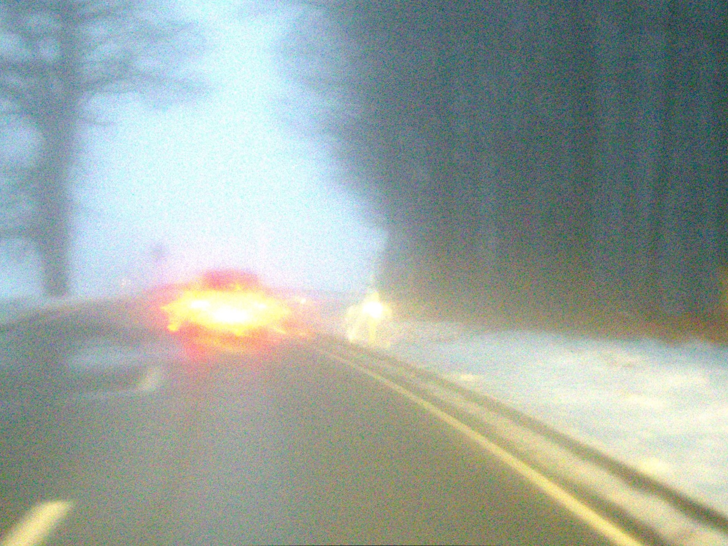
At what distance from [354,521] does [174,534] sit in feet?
3.61

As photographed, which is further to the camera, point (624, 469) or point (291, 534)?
point (624, 469)

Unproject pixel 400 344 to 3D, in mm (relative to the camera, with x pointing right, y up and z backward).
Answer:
(649, -1262, -27878)

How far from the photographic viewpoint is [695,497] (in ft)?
33.0

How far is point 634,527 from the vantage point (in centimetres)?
909

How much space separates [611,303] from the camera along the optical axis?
3296cm

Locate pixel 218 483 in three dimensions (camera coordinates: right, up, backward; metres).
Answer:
(-1.00, -1.44, -10.72)

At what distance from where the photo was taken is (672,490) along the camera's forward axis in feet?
34.2

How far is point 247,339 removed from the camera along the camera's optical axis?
29.9 meters

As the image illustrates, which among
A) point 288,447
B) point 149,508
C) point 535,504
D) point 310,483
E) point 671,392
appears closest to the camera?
point 149,508

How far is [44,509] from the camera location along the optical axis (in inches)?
375

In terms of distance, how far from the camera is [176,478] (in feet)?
35.5

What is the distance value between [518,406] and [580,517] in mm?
6844

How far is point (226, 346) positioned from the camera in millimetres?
29852

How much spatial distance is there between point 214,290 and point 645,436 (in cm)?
1747

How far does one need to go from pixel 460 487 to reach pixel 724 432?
3.37 meters

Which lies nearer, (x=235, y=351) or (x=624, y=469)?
(x=624, y=469)

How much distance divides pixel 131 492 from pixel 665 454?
432cm

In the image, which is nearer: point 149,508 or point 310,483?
point 149,508

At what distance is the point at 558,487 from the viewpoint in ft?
35.5

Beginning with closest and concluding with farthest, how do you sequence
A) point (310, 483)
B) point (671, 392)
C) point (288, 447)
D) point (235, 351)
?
point (310, 483) < point (288, 447) < point (671, 392) < point (235, 351)

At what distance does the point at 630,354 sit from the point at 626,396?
4390mm

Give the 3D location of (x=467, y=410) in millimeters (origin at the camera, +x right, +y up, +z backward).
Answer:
(1166, -1529, -17494)
